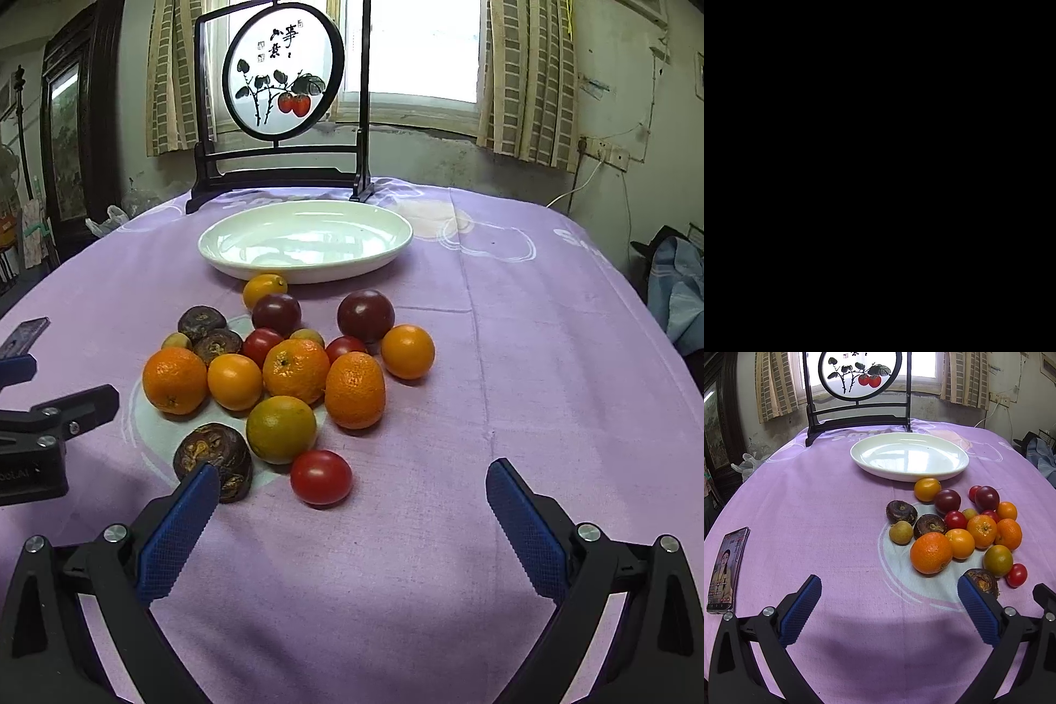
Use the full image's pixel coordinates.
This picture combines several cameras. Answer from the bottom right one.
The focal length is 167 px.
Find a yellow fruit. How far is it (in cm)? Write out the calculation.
Location: (927, 489)
Edge pixels: (927, 477), (927, 502)
Size in the image = 502 − 477 = 25 px
Physical size ≈ 3.8 cm
Distance = focal length × physical size / size in the image = 167 × 3.8 / 25 = 25.4 cm
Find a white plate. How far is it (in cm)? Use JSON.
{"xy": [909, 457], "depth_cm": 35.8}
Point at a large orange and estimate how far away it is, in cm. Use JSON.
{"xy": [931, 553], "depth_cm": 15.4}
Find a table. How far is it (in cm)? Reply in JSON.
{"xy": [811, 520], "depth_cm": 23.3}
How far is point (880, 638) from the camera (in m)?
0.132
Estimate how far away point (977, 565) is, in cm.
18.1
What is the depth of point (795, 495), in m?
0.274
